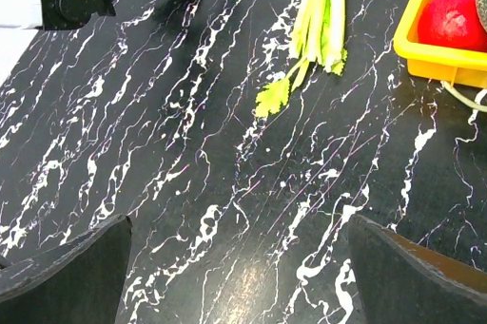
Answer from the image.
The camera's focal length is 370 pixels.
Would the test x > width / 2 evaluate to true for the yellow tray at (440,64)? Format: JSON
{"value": "yes"}

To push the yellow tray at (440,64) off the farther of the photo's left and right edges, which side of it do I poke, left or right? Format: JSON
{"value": "right"}

